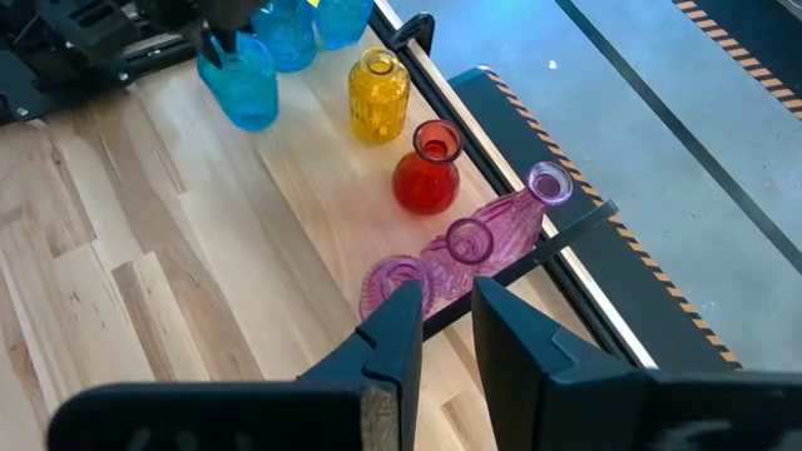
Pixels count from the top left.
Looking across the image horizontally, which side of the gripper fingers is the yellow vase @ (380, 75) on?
left
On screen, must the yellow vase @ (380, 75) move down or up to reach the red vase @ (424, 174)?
down
